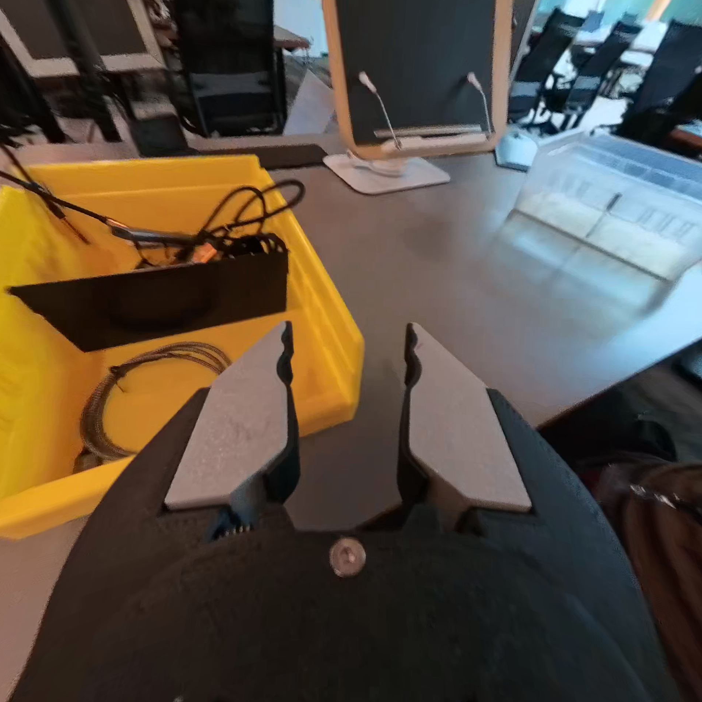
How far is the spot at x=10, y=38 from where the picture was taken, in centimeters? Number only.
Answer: 51.3
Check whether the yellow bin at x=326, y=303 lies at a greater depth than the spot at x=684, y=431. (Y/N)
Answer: N
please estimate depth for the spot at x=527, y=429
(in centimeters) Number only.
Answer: 7.8
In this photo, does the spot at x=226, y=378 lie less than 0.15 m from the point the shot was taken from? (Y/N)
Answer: Y
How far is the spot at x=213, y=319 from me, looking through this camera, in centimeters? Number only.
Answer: 29.3
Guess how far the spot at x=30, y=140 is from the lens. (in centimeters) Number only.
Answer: 172.5
